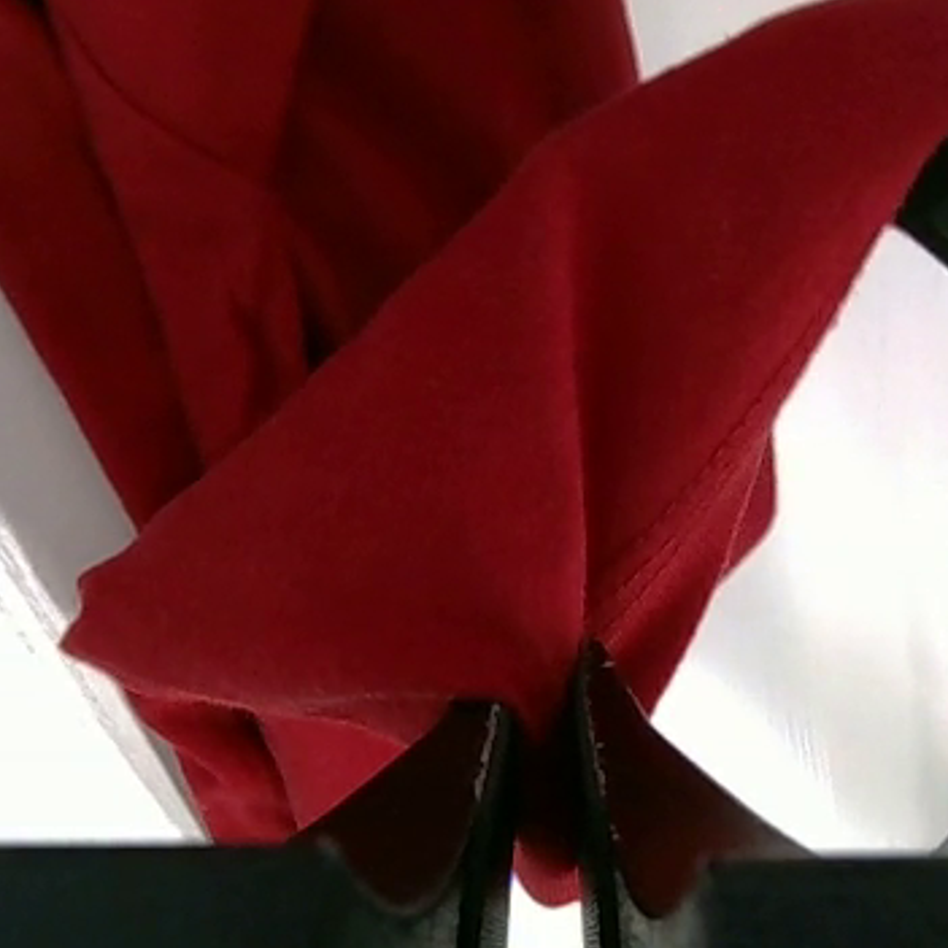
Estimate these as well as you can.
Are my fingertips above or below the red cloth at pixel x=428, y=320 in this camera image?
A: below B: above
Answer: A
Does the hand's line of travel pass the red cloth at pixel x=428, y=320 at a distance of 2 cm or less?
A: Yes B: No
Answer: B
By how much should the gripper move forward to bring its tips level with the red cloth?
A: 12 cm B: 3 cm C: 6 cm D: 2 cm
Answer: B
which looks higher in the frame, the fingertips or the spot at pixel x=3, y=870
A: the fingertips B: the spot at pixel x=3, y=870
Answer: A
